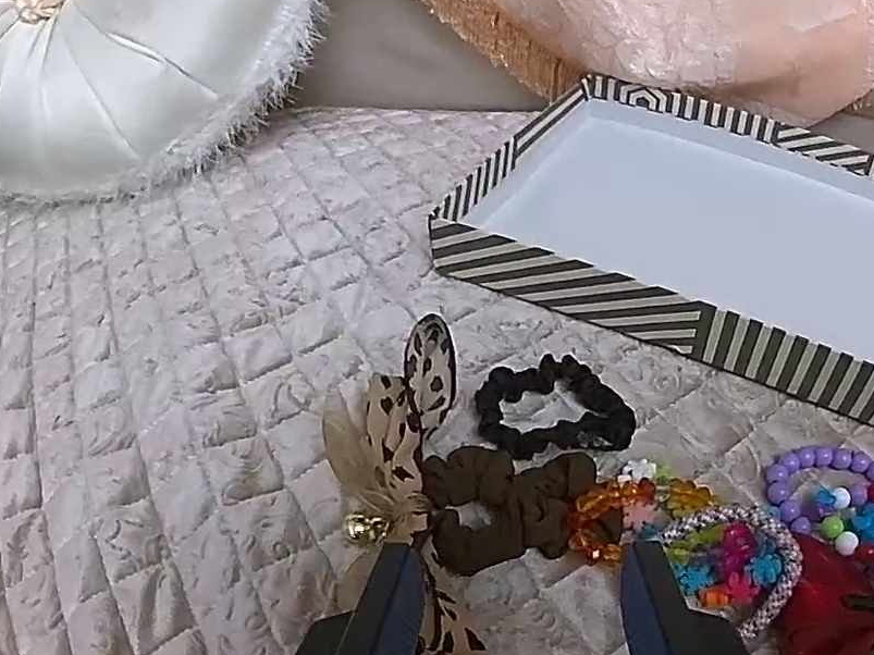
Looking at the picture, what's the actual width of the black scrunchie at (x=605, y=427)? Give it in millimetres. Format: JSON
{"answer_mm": 63}
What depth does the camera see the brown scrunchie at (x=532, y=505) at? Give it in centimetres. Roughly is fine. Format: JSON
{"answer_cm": 24}
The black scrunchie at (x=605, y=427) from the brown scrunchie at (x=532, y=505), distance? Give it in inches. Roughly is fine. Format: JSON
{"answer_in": 2}
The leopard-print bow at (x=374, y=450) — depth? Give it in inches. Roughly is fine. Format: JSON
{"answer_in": 10}
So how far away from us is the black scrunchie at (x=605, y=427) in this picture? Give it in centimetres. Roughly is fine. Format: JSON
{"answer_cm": 27}
